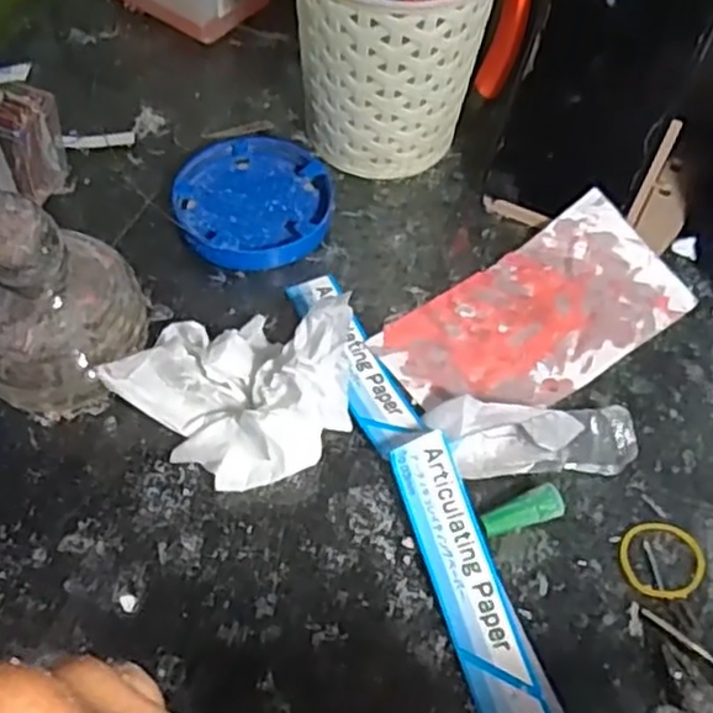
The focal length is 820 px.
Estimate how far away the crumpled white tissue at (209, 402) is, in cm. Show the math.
Endpoints: (97, 376), (347, 376)
Actual span ≈ 10.7 cm
Span in the image = 347 − 97 = 250 px
Depth = focal length × actual span / span in the image = 820 × 10.7 / 250 = 35.1 cm
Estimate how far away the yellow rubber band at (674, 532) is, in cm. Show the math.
Endpoints: (618, 561), (706, 561)
Actual span ≈ 3.5 cm
Span in the image = 706 − 618 = 88 px
Depth = focal length × actual span / span in the image = 820 × 3.5 / 88 = 32.6 cm
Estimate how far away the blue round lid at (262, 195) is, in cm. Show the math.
Endpoints: (171, 203), (333, 203)
Actual span ≈ 8.4 cm
Span in the image = 333 − 171 = 162 px
Depth = focal length × actual span / span in the image = 820 × 8.4 / 162 = 42.5 cm
